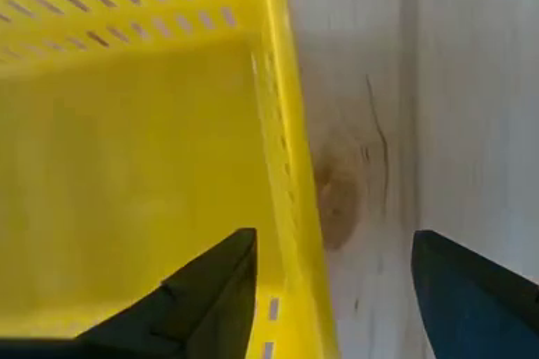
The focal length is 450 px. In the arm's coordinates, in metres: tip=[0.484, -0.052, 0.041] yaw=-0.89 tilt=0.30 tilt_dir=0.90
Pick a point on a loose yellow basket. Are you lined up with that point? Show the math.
Loose yellow basket: at (91, 157)
Spot straight below the gripper: (341, 220)
Gap right in the picture ~ -0.088 m
Gap up in the picture ~ 0.023 m
Picture right, in the arm's axes = (cos(yaw), sin(yaw)) = (cos(-0.89), sin(-0.89)) = (0.629, -0.777)
Picture up, in the arm's axes = (-sin(yaw), cos(yaw)) = (0.777, 0.629)
Move = gap right * picture right + gap up * picture up = -0.088 * (0.629, -0.777) + 0.023 * (0.777, 0.629) = (-0.037, 0.083) m
New position = tip + move = (0.484, -0.052) + (-0.037, 0.083) = (0.447, 0.031) m
Length of the move = sqrt((-0.037)**2 + 0.083**2) = 0.091 m
Lined up (within 0.02 m)? 0.091 >= 0.02, so no
